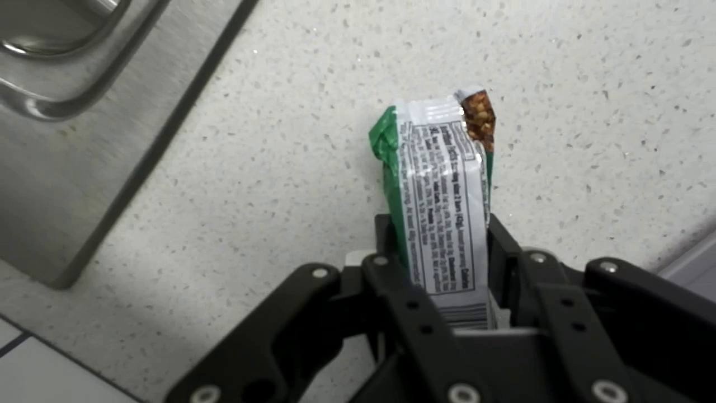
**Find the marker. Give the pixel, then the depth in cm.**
This image doesn't seem to have a marker in it.

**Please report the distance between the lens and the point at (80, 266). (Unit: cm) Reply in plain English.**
22.0 cm or so.

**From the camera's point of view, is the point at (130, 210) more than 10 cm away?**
yes

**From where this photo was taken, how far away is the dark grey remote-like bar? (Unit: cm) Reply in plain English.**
I don't see the dark grey remote-like bar anywhere in the frame.

